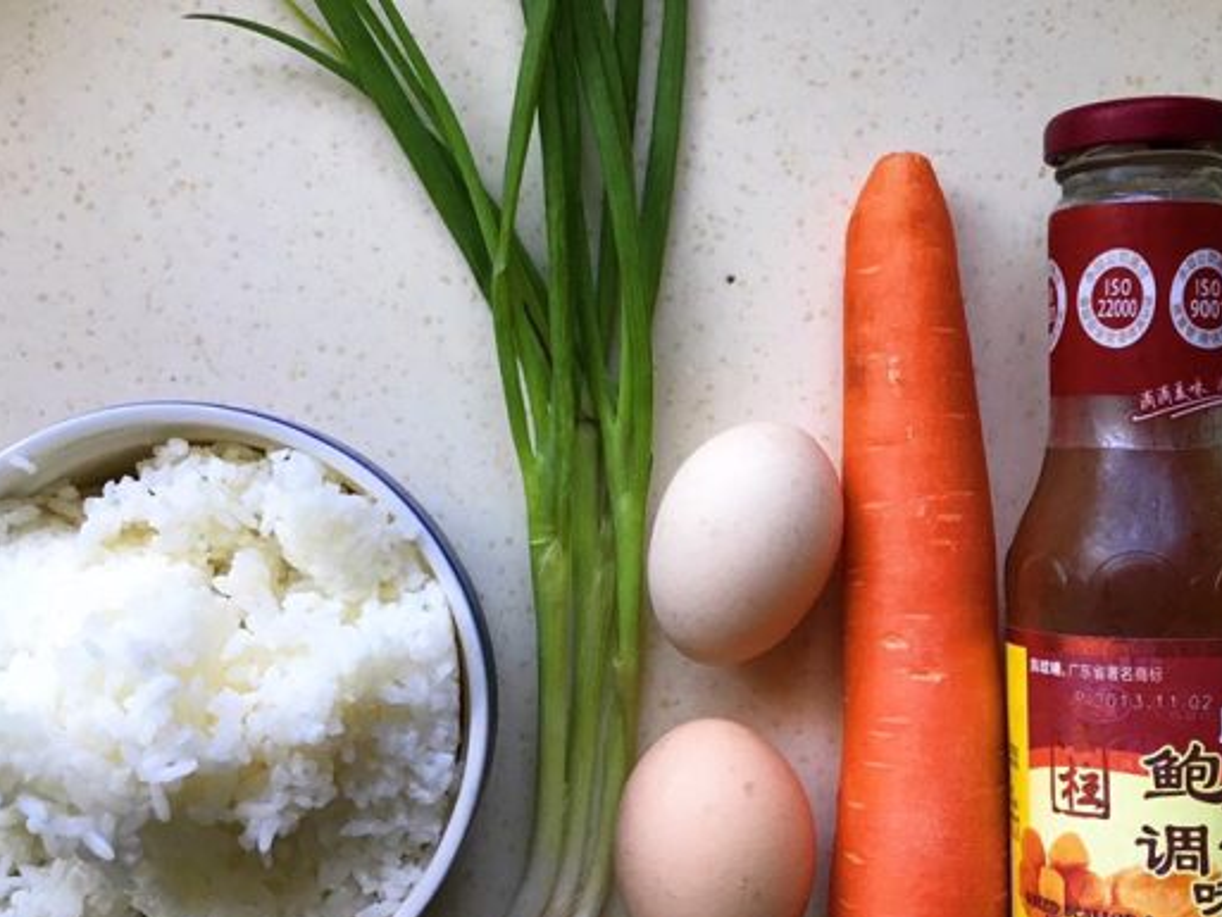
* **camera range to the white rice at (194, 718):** 39.3 centimetres
